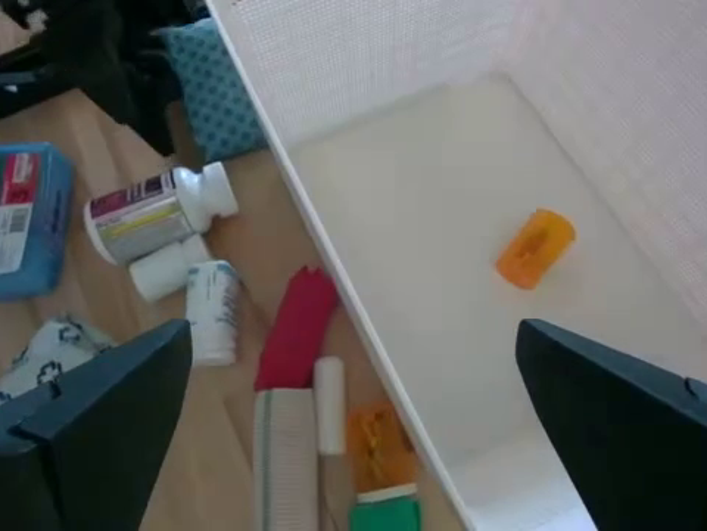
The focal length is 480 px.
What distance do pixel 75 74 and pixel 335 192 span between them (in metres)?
0.246

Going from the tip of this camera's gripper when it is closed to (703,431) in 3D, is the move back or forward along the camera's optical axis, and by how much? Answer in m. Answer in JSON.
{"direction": "back", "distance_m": 0.044}

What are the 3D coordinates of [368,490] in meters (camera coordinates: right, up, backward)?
(0.012, -0.179, -0.384)

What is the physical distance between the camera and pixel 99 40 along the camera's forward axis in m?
0.298

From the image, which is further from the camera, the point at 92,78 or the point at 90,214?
the point at 90,214

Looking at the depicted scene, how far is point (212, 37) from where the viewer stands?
1.648 ft

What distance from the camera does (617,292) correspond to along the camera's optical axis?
439mm

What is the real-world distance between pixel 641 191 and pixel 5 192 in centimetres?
59.0

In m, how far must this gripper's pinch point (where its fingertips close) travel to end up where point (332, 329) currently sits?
0.335

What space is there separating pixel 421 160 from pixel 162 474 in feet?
1.235

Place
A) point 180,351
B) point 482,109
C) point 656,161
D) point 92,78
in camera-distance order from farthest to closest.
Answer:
point 482,109, point 656,161, point 92,78, point 180,351

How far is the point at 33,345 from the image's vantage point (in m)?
0.396

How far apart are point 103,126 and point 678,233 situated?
0.576 meters

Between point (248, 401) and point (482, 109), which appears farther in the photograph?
point (482, 109)

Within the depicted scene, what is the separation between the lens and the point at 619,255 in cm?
45.0

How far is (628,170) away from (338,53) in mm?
269

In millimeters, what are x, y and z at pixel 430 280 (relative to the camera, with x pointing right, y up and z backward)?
(70, -14, -444)

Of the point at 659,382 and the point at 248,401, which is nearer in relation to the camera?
the point at 659,382

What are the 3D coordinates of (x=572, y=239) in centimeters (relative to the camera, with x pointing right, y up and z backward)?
(18.3, 2.2, -41.5)

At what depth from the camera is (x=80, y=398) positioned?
0.215 feet

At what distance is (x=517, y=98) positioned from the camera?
0.506 metres

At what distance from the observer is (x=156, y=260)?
42.9 centimetres

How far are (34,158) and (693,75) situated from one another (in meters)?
0.570

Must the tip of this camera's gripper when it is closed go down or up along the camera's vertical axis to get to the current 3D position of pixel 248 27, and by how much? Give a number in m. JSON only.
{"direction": "up", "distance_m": 0.191}

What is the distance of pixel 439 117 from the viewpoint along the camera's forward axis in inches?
19.73

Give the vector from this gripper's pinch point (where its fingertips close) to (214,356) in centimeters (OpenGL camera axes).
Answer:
(-11.7, -5.5, -27.6)

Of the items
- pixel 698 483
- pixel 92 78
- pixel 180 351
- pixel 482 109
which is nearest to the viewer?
pixel 698 483
